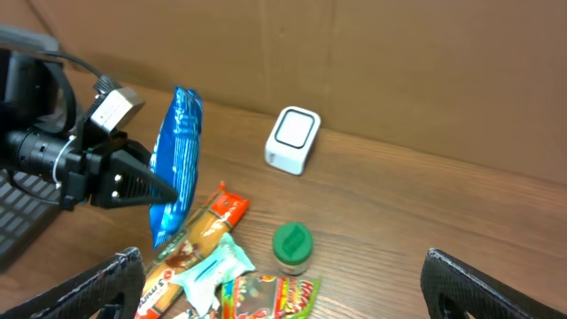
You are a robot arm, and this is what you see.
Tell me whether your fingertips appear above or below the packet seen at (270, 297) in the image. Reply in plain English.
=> In the image, the fingertips are above the packet seen at (270, 297).
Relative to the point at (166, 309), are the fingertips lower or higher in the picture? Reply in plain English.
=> In the picture, the fingertips appear higher than the point at (166, 309).
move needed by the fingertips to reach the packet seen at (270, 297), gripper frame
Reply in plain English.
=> 0.7 in to the left, 12.2 in down and 9.6 in forward from the fingertips.
